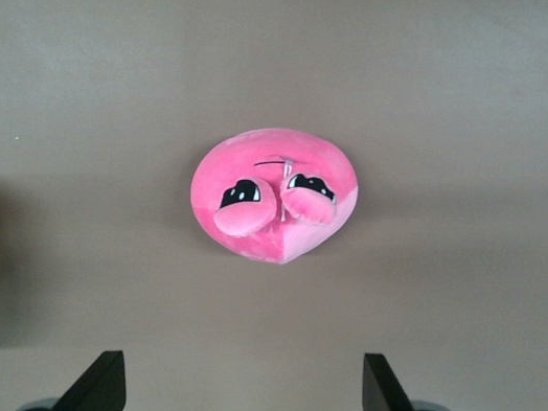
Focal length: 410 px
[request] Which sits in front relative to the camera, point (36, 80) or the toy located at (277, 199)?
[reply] Should be the toy located at (277, 199).
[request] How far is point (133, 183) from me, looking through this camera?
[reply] Its depth is about 21.3 inches.
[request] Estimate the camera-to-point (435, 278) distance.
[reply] Around 22.8 inches.
